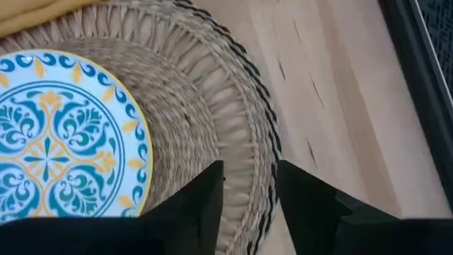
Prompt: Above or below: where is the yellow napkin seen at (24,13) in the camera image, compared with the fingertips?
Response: above

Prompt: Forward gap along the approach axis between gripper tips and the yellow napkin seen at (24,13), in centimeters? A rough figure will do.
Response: 15 cm

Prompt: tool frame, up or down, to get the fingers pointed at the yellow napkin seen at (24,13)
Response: up

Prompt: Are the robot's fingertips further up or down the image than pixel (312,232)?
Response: up

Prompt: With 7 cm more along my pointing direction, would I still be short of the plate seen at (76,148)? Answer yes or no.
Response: yes

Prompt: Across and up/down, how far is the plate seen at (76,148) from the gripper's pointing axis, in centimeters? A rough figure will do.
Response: 16 cm to the left, 4 cm down

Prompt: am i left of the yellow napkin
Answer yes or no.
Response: no

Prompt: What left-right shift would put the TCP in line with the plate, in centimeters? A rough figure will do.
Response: 16 cm to the left

